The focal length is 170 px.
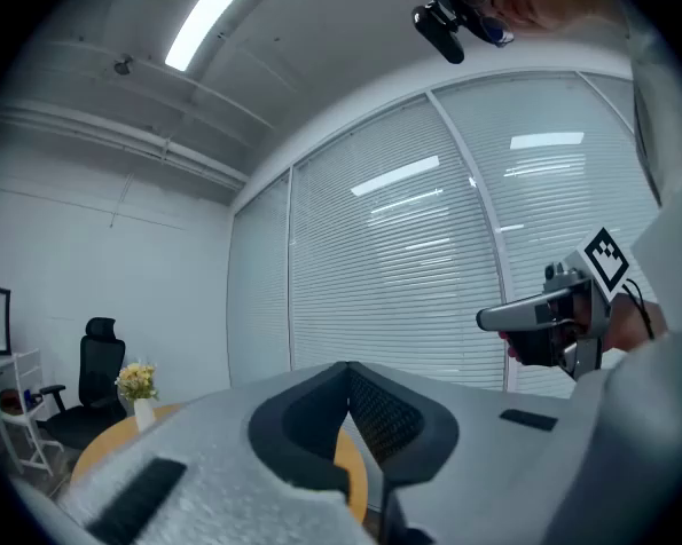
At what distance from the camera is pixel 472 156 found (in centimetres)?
55.9

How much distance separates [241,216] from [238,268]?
2.112 ft

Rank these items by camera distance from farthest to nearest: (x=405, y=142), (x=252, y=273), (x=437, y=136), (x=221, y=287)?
(x=221, y=287) → (x=252, y=273) → (x=405, y=142) → (x=437, y=136)

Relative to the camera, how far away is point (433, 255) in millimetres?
646

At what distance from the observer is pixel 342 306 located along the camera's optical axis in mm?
860

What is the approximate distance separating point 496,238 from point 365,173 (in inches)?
29.04

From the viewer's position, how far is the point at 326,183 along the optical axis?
107.5 cm

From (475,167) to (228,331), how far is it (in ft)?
7.603

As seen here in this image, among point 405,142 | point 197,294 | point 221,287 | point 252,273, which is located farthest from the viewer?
point 221,287

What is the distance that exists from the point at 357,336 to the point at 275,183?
1.468m

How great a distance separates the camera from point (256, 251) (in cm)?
143.4

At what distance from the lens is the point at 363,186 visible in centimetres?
89.7

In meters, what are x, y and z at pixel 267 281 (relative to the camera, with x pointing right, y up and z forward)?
(-0.554, -0.063, 1.252)

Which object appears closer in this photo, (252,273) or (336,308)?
(336,308)

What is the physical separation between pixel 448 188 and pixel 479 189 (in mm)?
133

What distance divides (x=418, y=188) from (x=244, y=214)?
1785 millimetres

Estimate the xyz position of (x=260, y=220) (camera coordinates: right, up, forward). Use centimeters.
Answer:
(-73.3, 48.0, 147.8)

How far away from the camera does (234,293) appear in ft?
5.260

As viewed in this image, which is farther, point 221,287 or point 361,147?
point 221,287

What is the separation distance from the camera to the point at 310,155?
1.210 m

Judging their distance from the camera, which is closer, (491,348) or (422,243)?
(491,348)

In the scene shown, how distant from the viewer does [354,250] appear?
0.869 meters

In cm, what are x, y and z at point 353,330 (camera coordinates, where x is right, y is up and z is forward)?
(6.0, -27.8, 80.1)
